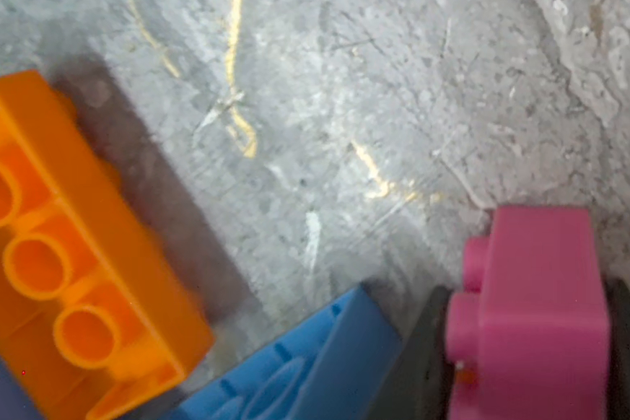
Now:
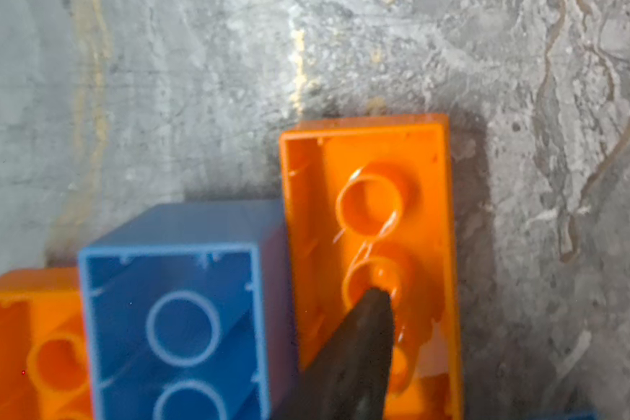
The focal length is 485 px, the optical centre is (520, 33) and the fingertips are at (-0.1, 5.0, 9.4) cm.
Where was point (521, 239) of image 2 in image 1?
[198, 154]
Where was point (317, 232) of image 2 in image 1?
out of view
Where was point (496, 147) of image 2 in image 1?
[125, 76]
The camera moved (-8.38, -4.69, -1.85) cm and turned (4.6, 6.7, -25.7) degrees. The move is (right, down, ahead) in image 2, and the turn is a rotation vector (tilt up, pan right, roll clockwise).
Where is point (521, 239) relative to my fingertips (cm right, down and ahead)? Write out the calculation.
Same point in image 1: (198, 154)
Lens distortion: small
Corrected for the turn = (198, 154) rotated by (-4.6, -6.7, 25.7) degrees = (73, 25)
Parallax in x = 73 - 521 = -448 px
Pixels from centre = 73 - 520 = -447 px
Depth = (focal length × move right - pixels from centre × move ahead) / parallax = (485 × (-8.38) - (-447) × (-1.85)) / (-448) = (-4064.3 - 826.95) / (-448) = -4891.25 / (-448) = 10.9 cm
Right of the camera ≈ 0.0 cm
Down from the camera ≈ 4.3 cm
Offset = (right, down, depth) - fingertips = (0.0, 4.3, 10.9) - (-0.1, 5.0, 9.4) = (0.1, -0.7, 1.5) cm
If I closed now, would that point be between the fingertips? no
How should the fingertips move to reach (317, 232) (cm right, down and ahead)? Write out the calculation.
Same point in image 1: out of view, so can't triangulate
Estimated depth ≈ 9.9 cm
Right of the camera ≈ -4.2 cm
Down from the camera ≈ 3.8 cm
Offset = (right, down, depth) - fingertips = (-4.2, 3.8, 9.9) - (-0.1, 5.0, 9.4) = (-4.1, -1.2, 0.5) cm
If I closed now, would that point be between the fingertips? maybe
